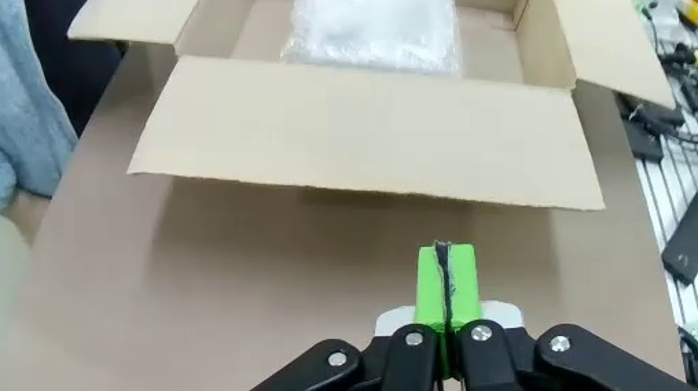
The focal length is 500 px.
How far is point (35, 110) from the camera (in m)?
0.408
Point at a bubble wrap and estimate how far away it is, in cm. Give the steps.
Location: (370, 21)
Endpoints: (293, 10), (455, 10)
Apparent span = 455 - 293 = 162 px
Physical span ~ 17.1 cm
Distance = focal length * physical span / apparent span = 500 * 17.1 / 162 = 52.8 cm
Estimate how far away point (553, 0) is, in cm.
50.2
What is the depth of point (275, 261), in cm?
39.8
